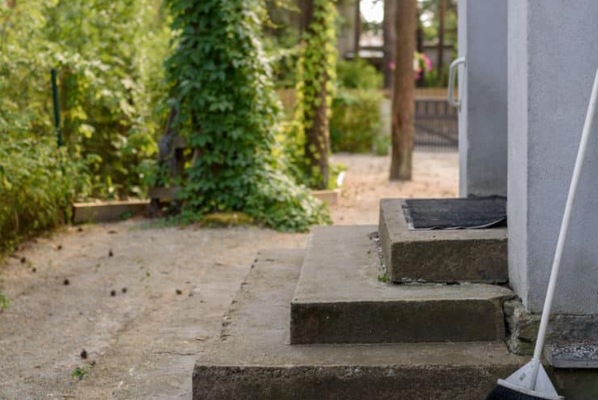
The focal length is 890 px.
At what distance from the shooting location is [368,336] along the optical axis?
3.89 m

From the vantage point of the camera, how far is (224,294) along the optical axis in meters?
6.81

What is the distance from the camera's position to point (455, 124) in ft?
82.7

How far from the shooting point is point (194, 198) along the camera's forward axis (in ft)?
33.3

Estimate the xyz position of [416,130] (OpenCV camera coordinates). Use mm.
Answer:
(3266, -1914, 24677)

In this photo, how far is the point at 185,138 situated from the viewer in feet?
33.6

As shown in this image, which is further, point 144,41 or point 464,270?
point 144,41

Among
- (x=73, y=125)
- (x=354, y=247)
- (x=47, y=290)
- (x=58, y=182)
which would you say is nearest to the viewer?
(x=354, y=247)

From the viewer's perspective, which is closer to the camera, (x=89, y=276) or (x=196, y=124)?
(x=89, y=276)

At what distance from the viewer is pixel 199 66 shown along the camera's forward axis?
9841 mm

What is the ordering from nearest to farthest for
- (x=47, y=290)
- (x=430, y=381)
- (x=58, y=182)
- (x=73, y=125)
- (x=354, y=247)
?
(x=430, y=381) < (x=354, y=247) < (x=47, y=290) < (x=58, y=182) < (x=73, y=125)

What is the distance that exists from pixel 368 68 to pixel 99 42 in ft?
56.0

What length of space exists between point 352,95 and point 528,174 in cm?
1813

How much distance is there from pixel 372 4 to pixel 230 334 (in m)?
38.4

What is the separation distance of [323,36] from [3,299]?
7930 mm

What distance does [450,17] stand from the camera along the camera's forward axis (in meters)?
49.2

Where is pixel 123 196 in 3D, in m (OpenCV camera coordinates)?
(-2.25, -0.04, 11.52)

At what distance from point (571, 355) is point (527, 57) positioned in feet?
3.90

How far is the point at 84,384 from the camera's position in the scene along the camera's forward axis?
4.91 meters

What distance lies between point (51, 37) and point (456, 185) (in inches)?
280

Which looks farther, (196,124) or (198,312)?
(196,124)

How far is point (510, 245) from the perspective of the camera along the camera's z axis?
4.03m

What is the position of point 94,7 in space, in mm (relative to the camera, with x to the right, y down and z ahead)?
(-2651, -2493, 11581)
